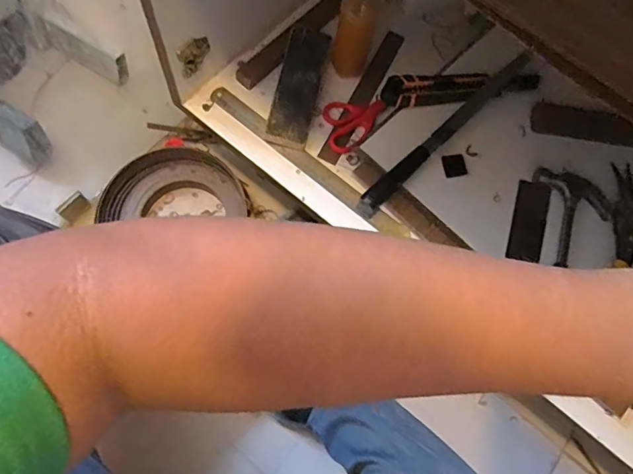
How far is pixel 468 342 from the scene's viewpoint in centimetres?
20.9

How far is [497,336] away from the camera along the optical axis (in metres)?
0.208

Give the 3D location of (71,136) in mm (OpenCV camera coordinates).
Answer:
(-440, -180, 898)

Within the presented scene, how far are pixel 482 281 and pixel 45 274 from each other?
16.9cm

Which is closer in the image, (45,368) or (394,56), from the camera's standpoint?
(45,368)

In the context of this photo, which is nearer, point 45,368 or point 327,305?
point 45,368

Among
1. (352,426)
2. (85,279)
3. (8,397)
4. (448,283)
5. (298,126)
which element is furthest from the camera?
(298,126)

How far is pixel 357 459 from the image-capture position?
1.906ft

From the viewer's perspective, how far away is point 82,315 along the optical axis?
173 millimetres

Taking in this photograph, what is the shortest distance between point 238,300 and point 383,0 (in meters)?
0.715

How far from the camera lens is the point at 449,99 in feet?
2.256

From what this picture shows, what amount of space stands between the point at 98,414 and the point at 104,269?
5.6 cm

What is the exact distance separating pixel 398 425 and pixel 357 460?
6.2 cm

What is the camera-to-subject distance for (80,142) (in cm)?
90.5

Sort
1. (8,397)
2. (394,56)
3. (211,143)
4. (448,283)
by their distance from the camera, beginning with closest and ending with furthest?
(8,397) → (448,283) → (394,56) → (211,143)

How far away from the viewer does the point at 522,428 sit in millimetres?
738

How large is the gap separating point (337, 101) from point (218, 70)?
180 millimetres

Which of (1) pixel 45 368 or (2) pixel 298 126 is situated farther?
(2) pixel 298 126

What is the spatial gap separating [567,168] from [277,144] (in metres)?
0.392

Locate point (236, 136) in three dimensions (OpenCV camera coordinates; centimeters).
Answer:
(-11.4, -14.4, 71.5)

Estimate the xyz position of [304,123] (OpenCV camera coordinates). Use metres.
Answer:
(-0.016, -0.159, 0.701)

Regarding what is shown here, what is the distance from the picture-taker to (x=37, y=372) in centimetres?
16.3

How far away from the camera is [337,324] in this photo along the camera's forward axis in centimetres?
19.8
